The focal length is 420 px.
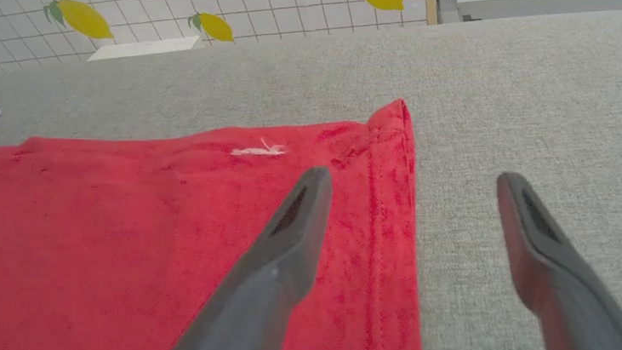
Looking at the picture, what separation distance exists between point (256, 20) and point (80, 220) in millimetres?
714

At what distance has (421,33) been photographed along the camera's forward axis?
300 mm

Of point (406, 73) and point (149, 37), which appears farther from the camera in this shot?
point (149, 37)

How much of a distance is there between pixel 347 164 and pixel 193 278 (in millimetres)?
77

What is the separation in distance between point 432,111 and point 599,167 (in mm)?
87

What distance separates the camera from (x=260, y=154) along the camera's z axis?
21.6 cm

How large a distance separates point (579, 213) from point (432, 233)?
0.197 ft

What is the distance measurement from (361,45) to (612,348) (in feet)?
0.906

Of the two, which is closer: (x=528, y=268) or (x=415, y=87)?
(x=528, y=268)

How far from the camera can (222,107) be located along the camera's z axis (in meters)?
0.266

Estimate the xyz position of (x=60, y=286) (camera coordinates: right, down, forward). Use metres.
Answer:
(-0.096, 0.043, 0.189)

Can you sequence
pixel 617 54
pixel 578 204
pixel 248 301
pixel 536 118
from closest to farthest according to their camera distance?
pixel 248 301 → pixel 578 204 → pixel 536 118 → pixel 617 54

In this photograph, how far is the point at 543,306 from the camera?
73mm

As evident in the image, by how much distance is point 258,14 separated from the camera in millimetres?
840

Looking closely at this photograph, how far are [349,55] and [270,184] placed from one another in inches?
5.29

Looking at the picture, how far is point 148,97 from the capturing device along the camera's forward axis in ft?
0.972

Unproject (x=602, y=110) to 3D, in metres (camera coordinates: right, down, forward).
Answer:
(0.150, -0.033, 0.192)

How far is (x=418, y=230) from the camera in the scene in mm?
166

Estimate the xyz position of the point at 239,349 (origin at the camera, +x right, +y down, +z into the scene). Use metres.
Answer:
(-0.010, 0.026, 0.068)

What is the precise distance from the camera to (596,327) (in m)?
0.060

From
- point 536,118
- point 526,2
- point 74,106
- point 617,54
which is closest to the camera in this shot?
point 536,118

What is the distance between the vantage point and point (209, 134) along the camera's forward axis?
0.771 feet

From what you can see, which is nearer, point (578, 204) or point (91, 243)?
point (578, 204)
